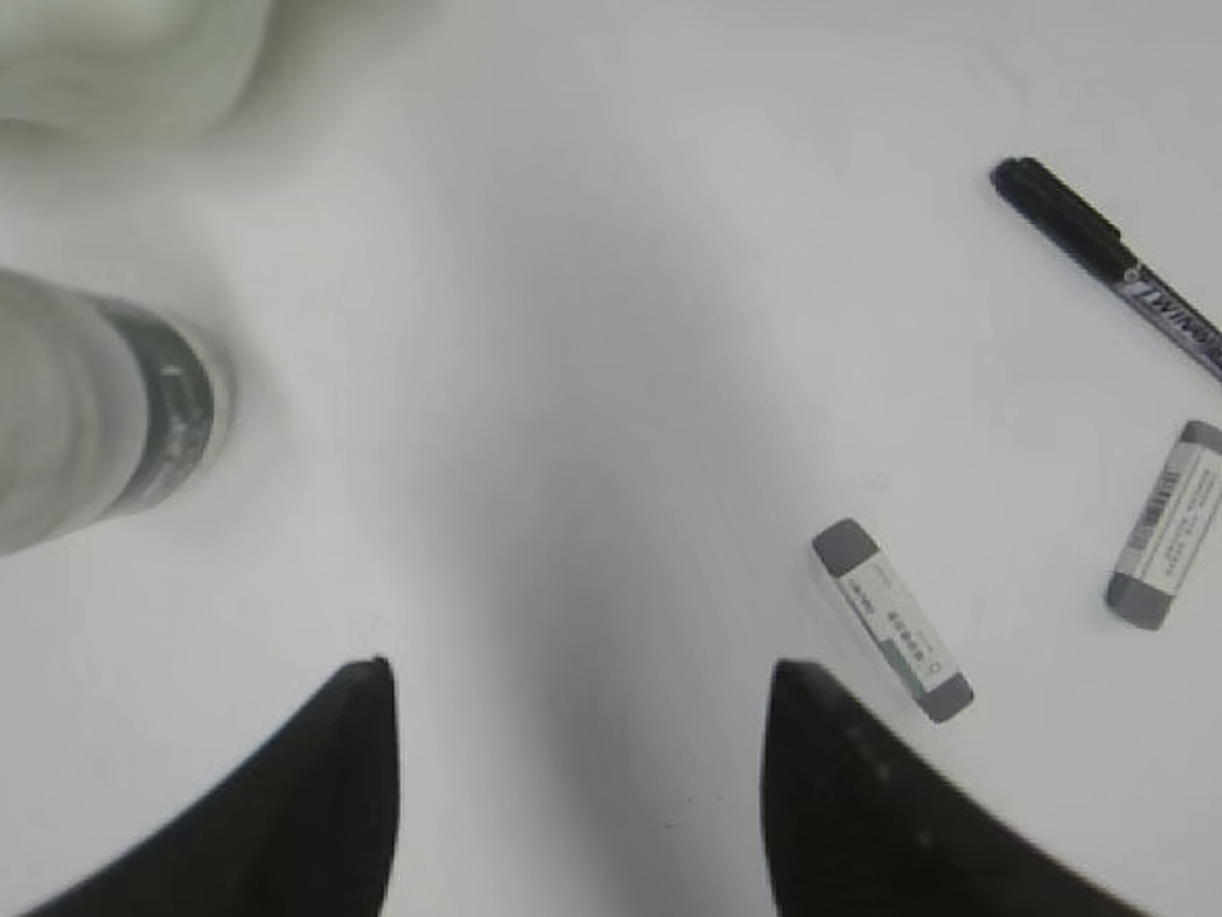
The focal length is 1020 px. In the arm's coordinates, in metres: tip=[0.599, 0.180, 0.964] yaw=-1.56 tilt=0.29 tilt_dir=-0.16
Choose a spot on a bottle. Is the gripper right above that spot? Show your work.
Bottle: pixel (57, 409)
Where the gripper would land: (537, 517)
Gap right in the image ≈ -0.088 m
Gap up in the image ≈ 0.035 m
Image right, in the arm's axes = (cos(yaw), sin(yaw)) = (cos(-1.56), sin(-1.56)) = (0.011, -1.000)
Image up, in the arm's axes = (-sin(yaw), cos(yaw)) = (1.000, 0.011)
Move = gap right * image right + gap up * image up = -0.088 * (0.011, -1.000) + 0.035 * (1.000, 0.011) = (0.034, 0.088) m
New position = tip + move = (0.599, 0.180) + (0.034, 0.088) = (0.633, 0.268) m
Length of the move = sqrt(0.034^2 + 0.088^2) = 0.094 m
Lined up (within 0.02 m)? 0.094 >= 0.02, so no
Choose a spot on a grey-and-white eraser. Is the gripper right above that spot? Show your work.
Grey-and-white eraser: pixel (893, 617)
Where the gripper would land: (537, 517)
Gap right in the image ≈ 0.109 m
Gap up in the image ≈ -0.031 m
Image right, in the arm's axes = (cos(yaw), sin(yaw)) = (cos(-1.56), sin(-1.56)) = (0.011, -1.000)
Image up, in the arm's axes = (-sin(yaw), cos(yaw)) = (1.000, 0.011)
Move = gap right * image right + gap up * image up = 0.109 * (0.011, -1.000) + (-0.031) * (1.000, 0.011) = (-0.030, -0.109) m
New position = tip + move = (0.599, 0.180) + (-0.030, -0.109) = (0.569, 0.071) m
Length of the move = sqrt((-0.030)^2 + (-0.109)^2) = 0.113 m
Lined up (within 0.02 m)? 0.113 >= 0.02, so no
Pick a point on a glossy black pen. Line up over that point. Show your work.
Glossy black pen: pixel (1036, 191)
Where the gripper would land: (537, 517)
Gap right in the image ≈ 0.144 m
Gap up in the image ≈ 0.095 m
Image right, in the arm's axes = (cos(yaw), sin(yaw)) = (cos(-1.56), sin(-1.56)) = (0.011, -1.000)
Image up, in the arm's axes = (-sin(yaw), cos(yaw)) = (1.000, 0.011)
Move = gap right * image right + gap up * image up = 0.144 * (0.011, -1.000) + 0.095 * (1.000, 0.011) = (0.097, -0.143) m
New position = tip + move = (0.599, 0.180) + (0.097, -0.143) = (0.696, 0.037) m
Length of the move = sqrt(0.097^2 + (-0.143)^2) = 0.173 m
Already lined up (within 0.02 m)? 0.173 >= 0.02, so no
